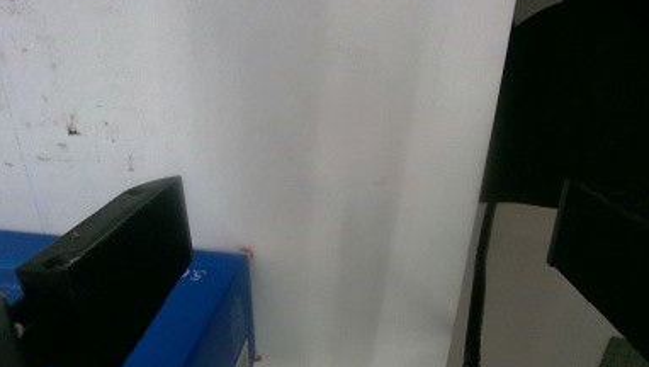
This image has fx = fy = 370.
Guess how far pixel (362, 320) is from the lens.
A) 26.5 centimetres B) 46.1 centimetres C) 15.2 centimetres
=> A
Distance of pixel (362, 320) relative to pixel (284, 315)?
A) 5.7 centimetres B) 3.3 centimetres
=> A
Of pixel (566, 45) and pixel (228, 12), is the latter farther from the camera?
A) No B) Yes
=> A
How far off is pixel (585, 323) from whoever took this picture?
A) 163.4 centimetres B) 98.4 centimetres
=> B
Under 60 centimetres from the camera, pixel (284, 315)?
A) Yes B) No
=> A
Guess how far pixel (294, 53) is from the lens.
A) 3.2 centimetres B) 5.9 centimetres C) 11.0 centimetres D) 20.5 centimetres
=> D
